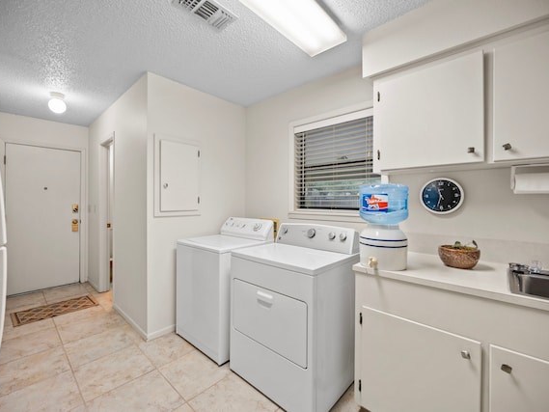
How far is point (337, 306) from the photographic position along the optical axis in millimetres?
1651

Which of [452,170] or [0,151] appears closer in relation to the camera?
[452,170]

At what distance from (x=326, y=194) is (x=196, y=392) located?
75.0 inches

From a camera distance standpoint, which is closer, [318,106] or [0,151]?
[318,106]

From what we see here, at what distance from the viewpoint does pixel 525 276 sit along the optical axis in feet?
4.52

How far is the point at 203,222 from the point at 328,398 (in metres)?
1.91

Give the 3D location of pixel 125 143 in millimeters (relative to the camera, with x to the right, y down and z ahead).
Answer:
(-1619, -681, 2681)

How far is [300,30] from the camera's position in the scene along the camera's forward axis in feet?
5.70

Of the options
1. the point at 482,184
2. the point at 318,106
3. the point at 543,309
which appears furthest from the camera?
the point at 318,106

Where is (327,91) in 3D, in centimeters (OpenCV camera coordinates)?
(49, -108, 241)

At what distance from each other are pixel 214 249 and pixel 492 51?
212cm

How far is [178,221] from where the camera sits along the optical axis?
8.27ft

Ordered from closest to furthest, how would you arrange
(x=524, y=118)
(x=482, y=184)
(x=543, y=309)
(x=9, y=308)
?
(x=543, y=309) → (x=524, y=118) → (x=482, y=184) → (x=9, y=308)

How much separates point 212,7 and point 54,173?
3677mm

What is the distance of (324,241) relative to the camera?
2.02m

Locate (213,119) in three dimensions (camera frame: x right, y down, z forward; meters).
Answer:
(-0.69, -0.98, 2.83)

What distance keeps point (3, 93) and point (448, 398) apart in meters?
4.60

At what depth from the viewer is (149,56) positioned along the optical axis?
6.62ft

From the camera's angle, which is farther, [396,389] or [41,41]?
[41,41]

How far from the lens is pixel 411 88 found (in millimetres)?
1634

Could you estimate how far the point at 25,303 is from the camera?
10.1 ft

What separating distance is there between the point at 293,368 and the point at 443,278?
99cm

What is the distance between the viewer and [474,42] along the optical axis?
1.45 metres
